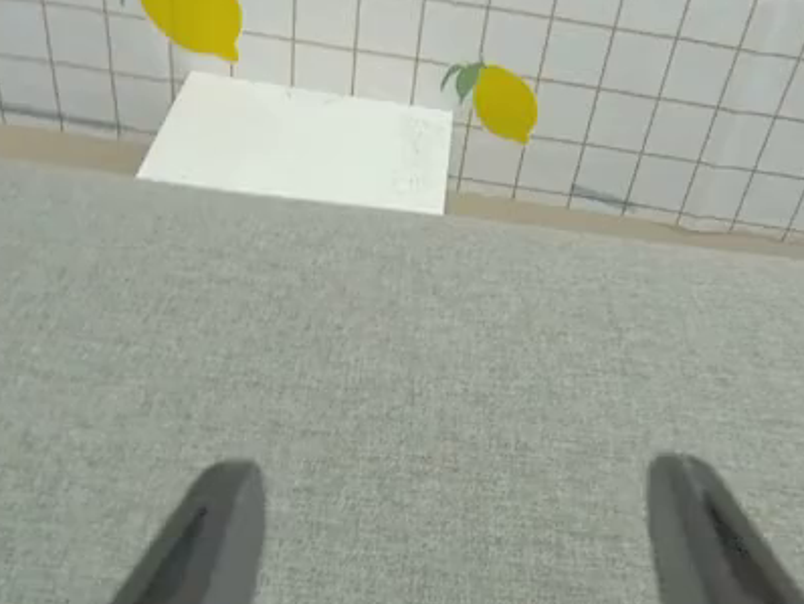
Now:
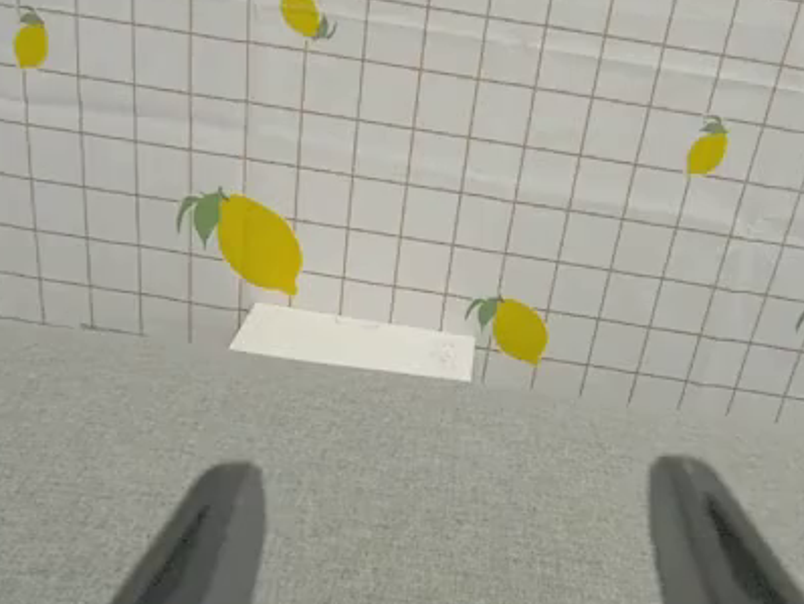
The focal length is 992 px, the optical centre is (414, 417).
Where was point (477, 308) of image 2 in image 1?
[455, 76]
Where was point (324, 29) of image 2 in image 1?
out of view
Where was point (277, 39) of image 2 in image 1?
out of view
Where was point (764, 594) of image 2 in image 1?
on the gripper
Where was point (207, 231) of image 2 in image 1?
out of view
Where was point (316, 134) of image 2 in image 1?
out of view
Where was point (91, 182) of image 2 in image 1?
out of view
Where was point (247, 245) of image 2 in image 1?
out of view
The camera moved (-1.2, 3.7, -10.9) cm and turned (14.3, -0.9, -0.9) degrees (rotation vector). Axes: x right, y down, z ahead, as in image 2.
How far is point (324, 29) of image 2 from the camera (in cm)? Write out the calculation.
In image 1: out of view, so can't triangulate
Depth ≈ 82.7 cm
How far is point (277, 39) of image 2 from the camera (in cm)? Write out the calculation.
In image 1: out of view, so can't triangulate
Depth ≈ 83.6 cm
